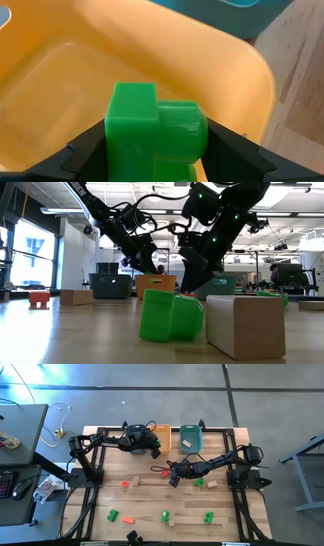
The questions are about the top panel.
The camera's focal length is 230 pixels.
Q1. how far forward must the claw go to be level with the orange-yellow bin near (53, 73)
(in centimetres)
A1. 11.7

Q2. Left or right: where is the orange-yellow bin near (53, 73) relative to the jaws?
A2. left

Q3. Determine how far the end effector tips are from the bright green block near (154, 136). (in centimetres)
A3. 2.9

